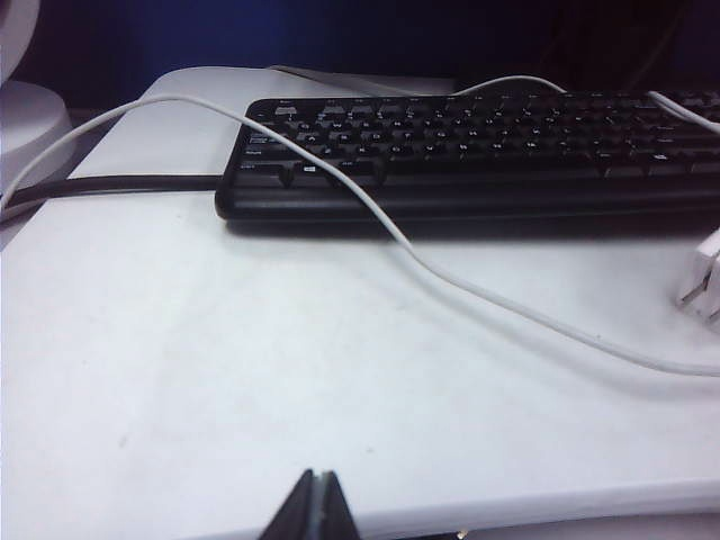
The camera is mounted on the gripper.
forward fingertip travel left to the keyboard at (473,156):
8in
